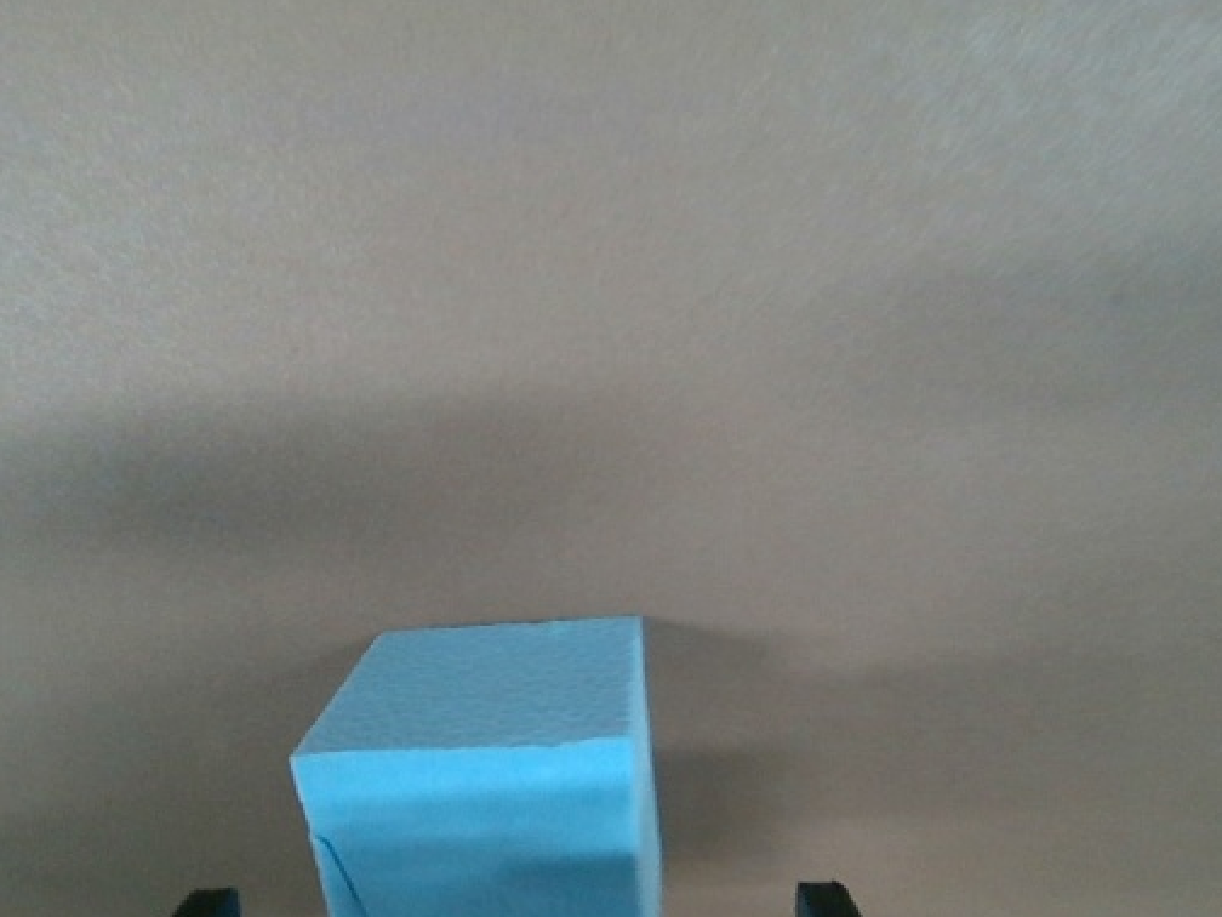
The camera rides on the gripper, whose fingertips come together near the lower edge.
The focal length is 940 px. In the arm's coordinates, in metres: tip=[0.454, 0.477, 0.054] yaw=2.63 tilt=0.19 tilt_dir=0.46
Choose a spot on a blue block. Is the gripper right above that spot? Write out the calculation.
Blue block: pixel (490, 833)
Where the gripper would land: (521, 903)
Offset right in the image ~ -0.002 m
Offset up in the image ~ 0.022 m
Image right, in the arm's axes = (cos(yaw), sin(yaw)) = (cos(2.63), sin(2.63)) = (-0.872, 0.490)
Image up, in the arm's axes = (-sin(yaw), cos(yaw)) = (-0.490, -0.872)
Move = offset right * image right + offset up * image up = -0.002 * (-0.872, 0.490) + 0.022 * (-0.490, -0.872) = (-0.009, -0.020) m
New position = tip + move = (0.454, 0.477) + (-0.009, -0.020) = (0.445, 0.457) m
Length of the move = sqrt((-0.009)**2 + (-0.020)**2) = 0.022 m
Lined up (within 0.02 m)? 0.022 >= 0.02, so no
